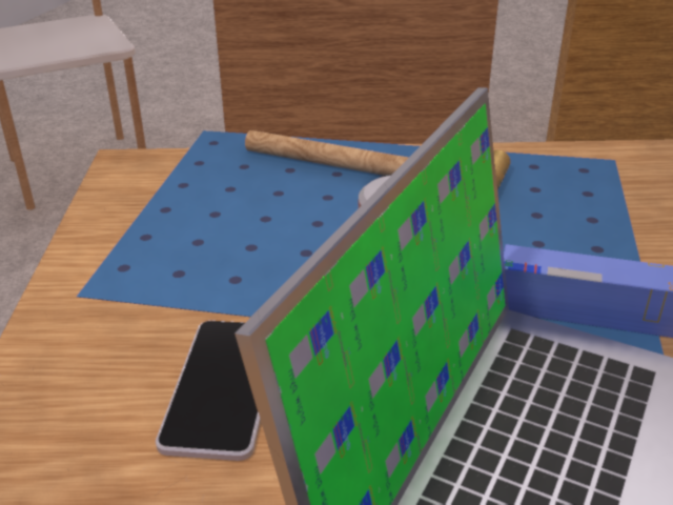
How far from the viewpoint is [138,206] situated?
0.824m

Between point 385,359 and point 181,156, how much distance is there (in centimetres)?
54.7

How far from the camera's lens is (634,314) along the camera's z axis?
2.086 feet

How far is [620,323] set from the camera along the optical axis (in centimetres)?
64.4

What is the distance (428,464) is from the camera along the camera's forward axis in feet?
1.687

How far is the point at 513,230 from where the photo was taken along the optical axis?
30.63 inches

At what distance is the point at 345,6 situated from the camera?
1763 millimetres

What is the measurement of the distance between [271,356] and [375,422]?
124 mm

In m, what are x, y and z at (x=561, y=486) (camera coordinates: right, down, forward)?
(0.143, 0.150, 0.499)

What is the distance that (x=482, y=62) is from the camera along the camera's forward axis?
1.843m

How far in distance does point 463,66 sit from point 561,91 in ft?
2.947

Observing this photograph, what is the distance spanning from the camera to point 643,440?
53.2 centimetres

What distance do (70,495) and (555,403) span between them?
341 millimetres

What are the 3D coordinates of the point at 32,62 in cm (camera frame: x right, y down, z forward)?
(-88.9, -55.4, 224.4)

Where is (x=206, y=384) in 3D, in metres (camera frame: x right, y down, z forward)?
(-0.098, 0.100, 0.585)

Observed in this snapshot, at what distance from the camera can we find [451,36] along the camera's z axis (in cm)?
180.6

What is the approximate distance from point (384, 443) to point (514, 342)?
0.196m
